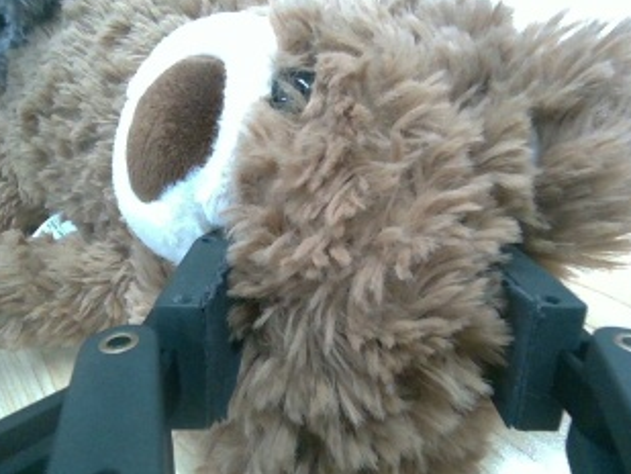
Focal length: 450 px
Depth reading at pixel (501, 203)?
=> approximately 8.1 centimeters
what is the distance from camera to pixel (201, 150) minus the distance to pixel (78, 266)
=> approximately -6.9 centimeters
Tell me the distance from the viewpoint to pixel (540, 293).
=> approximately 7.3 centimeters
